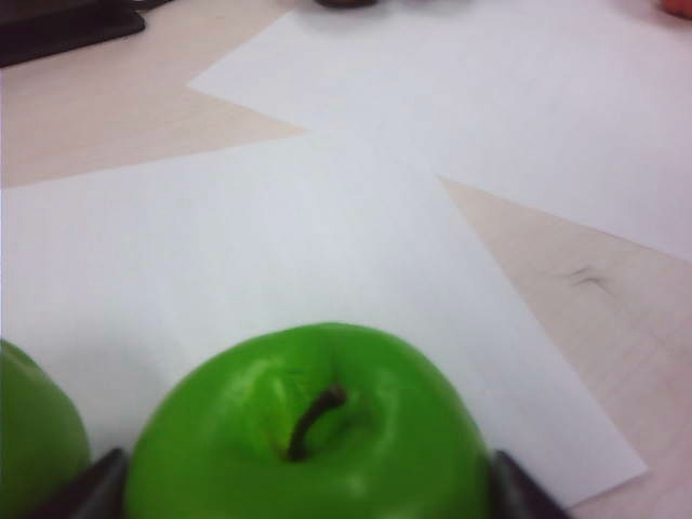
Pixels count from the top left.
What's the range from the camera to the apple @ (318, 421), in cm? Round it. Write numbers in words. ten centimetres
